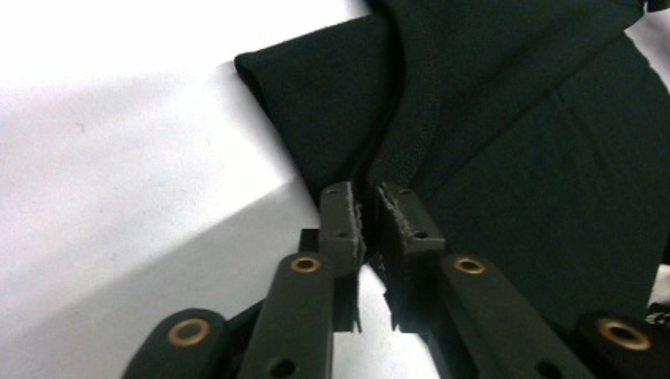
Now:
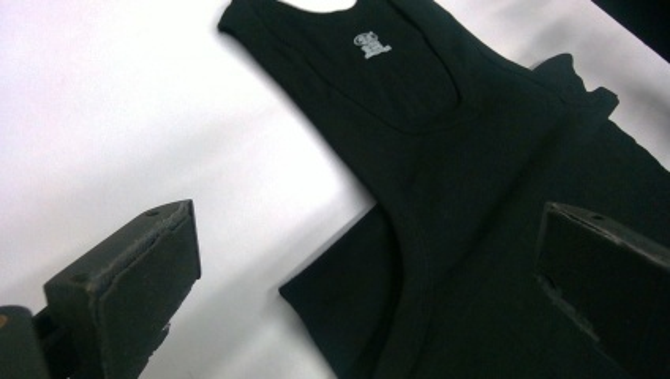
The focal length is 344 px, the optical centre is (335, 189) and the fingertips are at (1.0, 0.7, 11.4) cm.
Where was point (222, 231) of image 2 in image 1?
out of view
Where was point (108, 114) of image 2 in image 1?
out of view
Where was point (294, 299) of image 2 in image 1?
[253, 74]
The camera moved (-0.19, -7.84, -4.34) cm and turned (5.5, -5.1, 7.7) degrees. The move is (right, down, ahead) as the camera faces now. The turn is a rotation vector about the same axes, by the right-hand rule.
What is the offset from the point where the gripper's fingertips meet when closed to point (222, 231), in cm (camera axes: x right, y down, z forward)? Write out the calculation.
Same point in image 1: out of view, so can't triangulate
Depth: about 17.8 cm
Right of the camera = (x - centre x) * depth / focal length = (222 - 335) * 17.8 / 344 = -5.8 cm
Down from the camera = (y - centre y) * depth / focal length = (231 - 189) * 17.8 / 344 = 2.2 cm
Offset = (right, down, depth) - fingertips = (-5.8, 2.2, 17.8) - (1.0, 0.7, 11.4) = (-6.8, 1.5, 6.4) cm
If I closed now, would that point be between the fingertips? no
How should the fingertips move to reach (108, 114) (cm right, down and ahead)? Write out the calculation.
Same point in image 1: out of view, so can't triangulate
Depth: about 18.6 cm
Right of the camera = (x - centre x) * depth / focal length = (108 - 335) * 18.6 / 344 = -12.3 cm
Down from the camera = (y - centre y) * depth / focal length = (114 - 189) * 18.6 / 344 = -4.1 cm
Offset = (right, down, depth) - fingertips = (-12.3, -4.1, 18.6) - (1.0, 0.7, 11.4) = (-13.3, -4.8, 7.2) cm
If I closed now, would that point be between the fingertips? no
